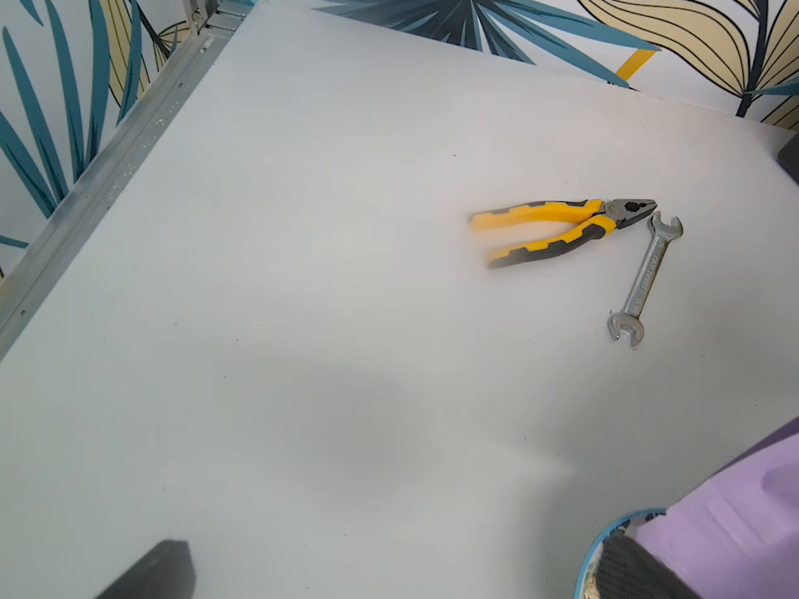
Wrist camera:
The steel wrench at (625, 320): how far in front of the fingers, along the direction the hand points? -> ~238 millimetres
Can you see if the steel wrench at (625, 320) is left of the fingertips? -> Nope
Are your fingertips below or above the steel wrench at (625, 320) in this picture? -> Below
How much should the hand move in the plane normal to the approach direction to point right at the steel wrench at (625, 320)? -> Right: 184 millimetres, down: 72 millimetres
